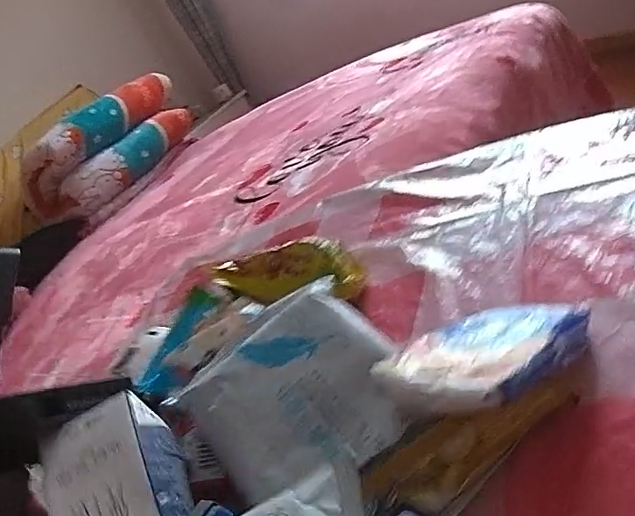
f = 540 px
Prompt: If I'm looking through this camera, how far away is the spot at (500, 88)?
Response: ~34.9 inches

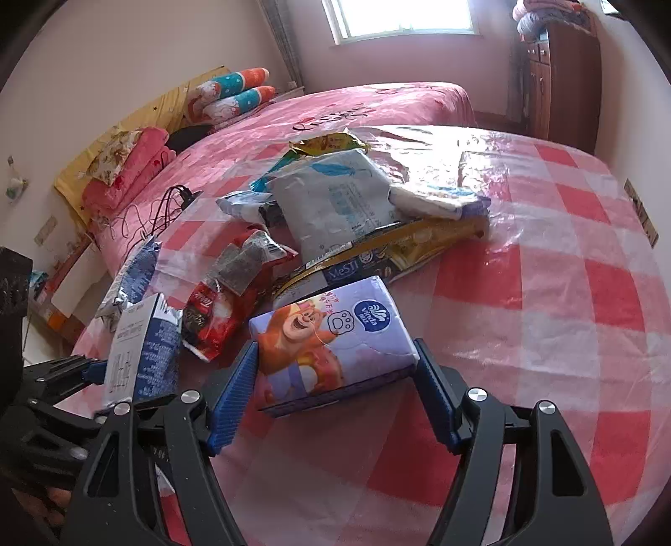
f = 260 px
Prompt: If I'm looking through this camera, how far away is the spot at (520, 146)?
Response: ~9.4 inches

